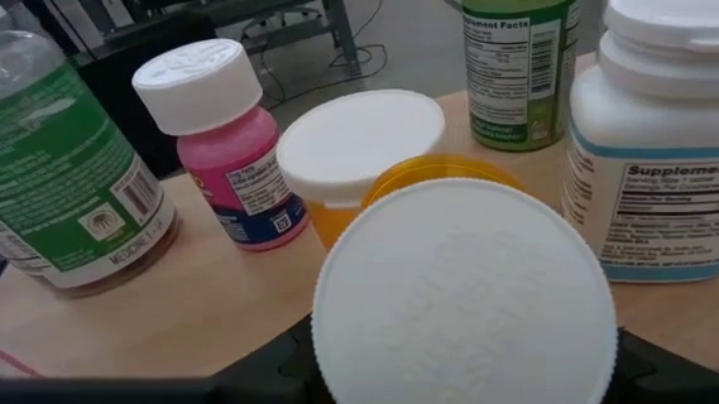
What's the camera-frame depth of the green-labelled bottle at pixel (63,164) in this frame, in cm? ~14.5 cm
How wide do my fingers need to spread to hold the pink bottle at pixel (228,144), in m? ~0.036 m
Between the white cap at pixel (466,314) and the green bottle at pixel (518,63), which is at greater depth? the green bottle
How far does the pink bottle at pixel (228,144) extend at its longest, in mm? ~81 mm
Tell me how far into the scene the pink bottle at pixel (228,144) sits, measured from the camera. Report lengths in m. ~0.142 m
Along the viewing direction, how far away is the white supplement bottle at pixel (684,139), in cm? ~9.5 cm
